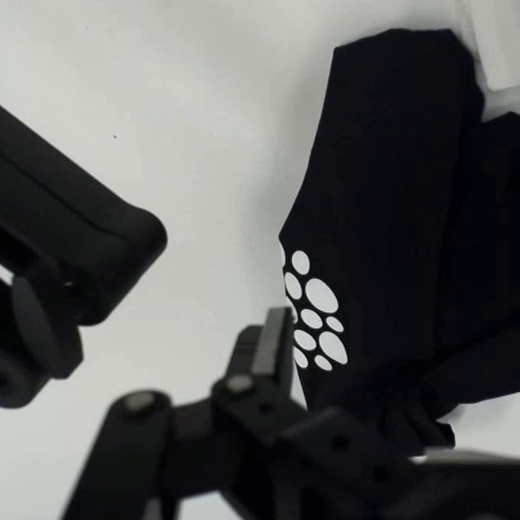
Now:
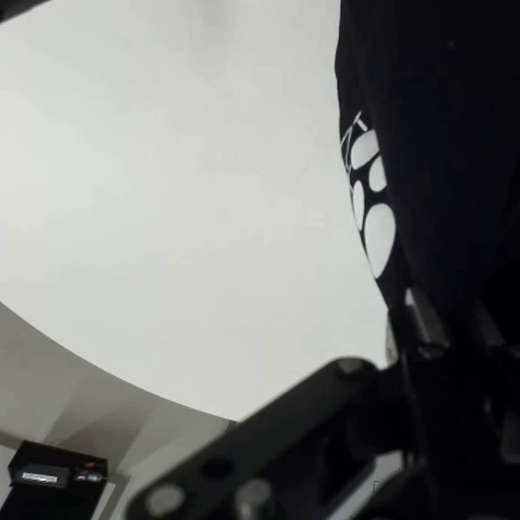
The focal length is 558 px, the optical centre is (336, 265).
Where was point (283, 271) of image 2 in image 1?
hidden
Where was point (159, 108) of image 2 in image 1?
[202, 315]
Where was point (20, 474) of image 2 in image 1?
out of view
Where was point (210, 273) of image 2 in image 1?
hidden
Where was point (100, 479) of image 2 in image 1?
out of view
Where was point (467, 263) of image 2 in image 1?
moved
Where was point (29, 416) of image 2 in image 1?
out of view
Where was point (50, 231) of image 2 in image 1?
[55, 442]
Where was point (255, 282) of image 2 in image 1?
hidden
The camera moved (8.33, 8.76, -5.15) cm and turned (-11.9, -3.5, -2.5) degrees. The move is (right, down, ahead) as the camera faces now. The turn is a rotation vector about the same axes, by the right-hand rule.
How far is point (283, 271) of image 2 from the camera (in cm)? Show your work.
Same point in image 1: hidden, so can't triangulate
Depth ≈ 62.5 cm
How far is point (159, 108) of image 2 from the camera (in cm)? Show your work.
Same point in image 1: (202, 315)
Lens distortion: small
With the camera's turn undone = (202, 315) rotated by (11.9, 3.5, 2.5) degrees = (238, 194)
Shift in y = 194 - 108 = 86 px
Pixels from centre = 194 - 265 = -71 px
Depth = (focal length · move down - pixels from centre · move ahead) / shift = (558 · 8.76 - (-71) · (-5.15)) / 86 = (4888.08 - 365.65) / 86 = 4522.43 / 86 = 52.6 cm
